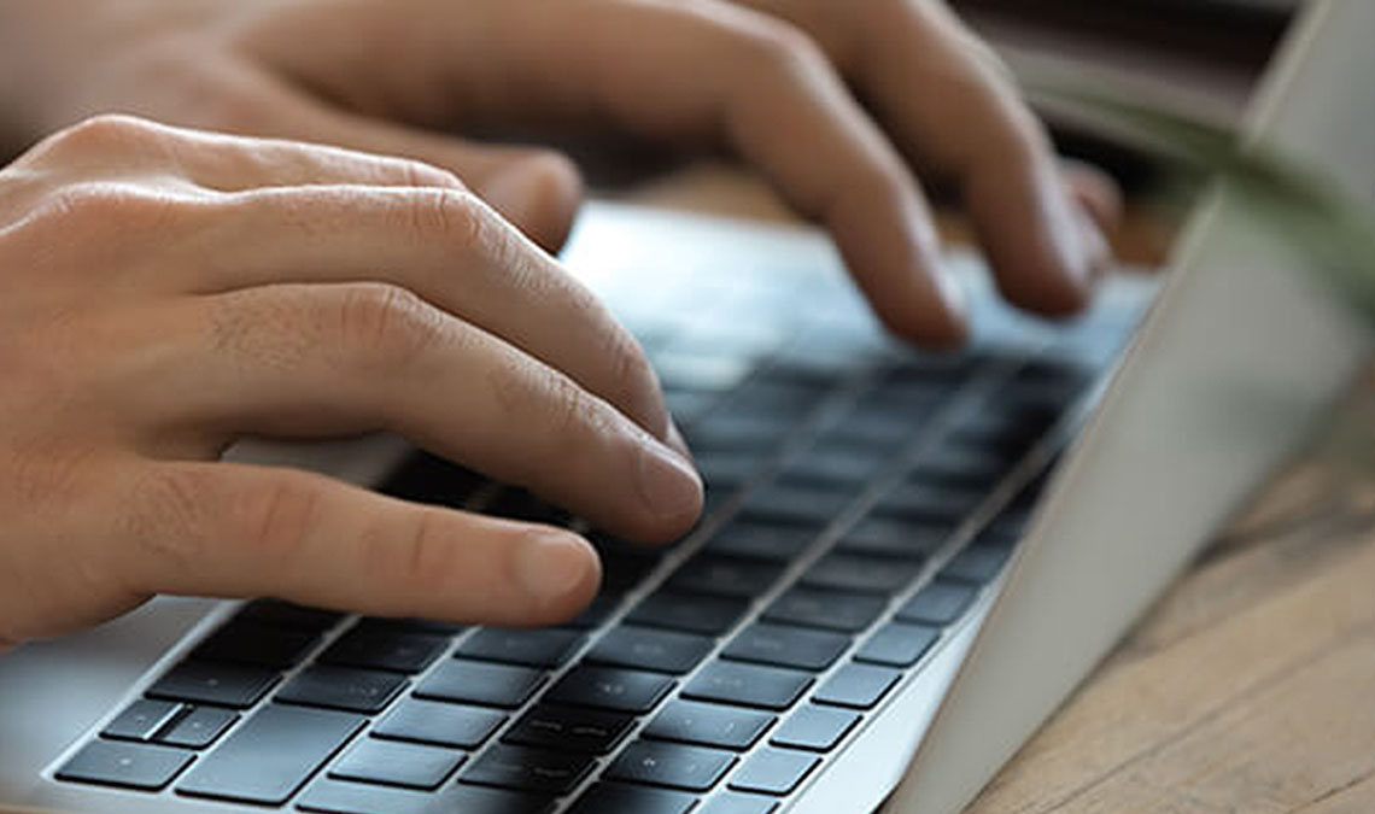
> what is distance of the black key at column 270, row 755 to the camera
43.1 cm
